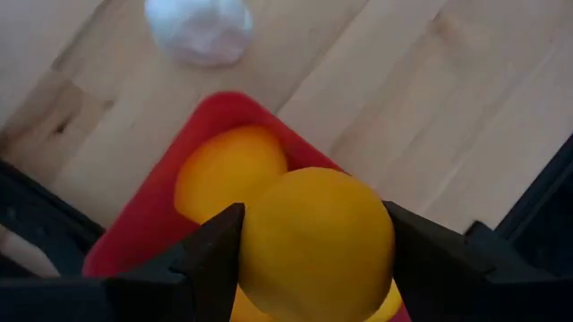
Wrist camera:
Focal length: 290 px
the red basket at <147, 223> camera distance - 0.17 m
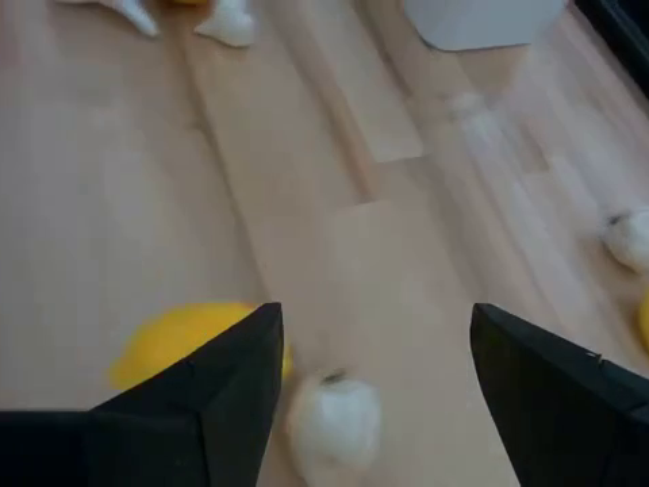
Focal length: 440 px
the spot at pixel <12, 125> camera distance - 0.24 m
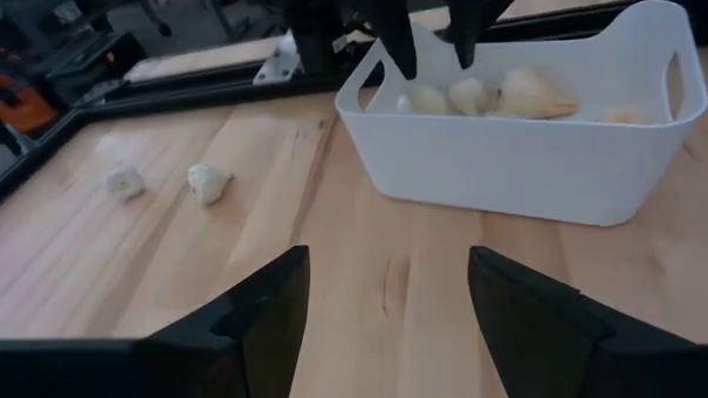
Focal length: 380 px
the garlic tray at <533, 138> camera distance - 0.20 m
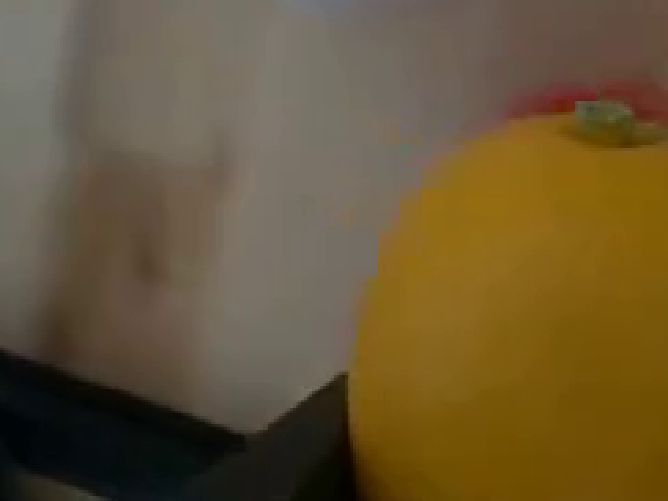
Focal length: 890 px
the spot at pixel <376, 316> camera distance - 0.08 m
